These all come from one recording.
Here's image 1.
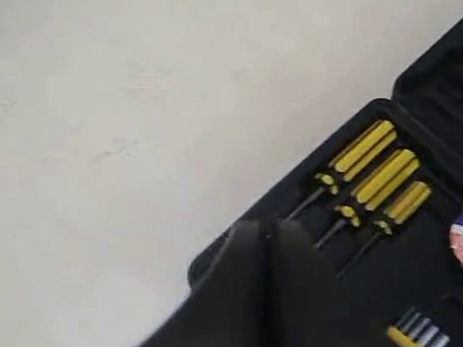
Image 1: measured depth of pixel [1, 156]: 49.7 centimetres
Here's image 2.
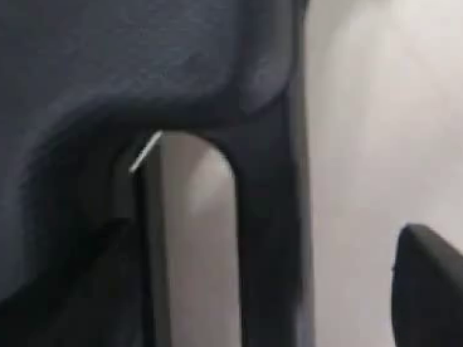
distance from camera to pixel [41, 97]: 9.9 centimetres
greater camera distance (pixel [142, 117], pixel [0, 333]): pixel [142, 117]
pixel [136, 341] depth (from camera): 12.3 centimetres
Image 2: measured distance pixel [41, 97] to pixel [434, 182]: 10.0 centimetres
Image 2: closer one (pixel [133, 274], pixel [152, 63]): pixel [152, 63]
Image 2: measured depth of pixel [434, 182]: 15.5 centimetres
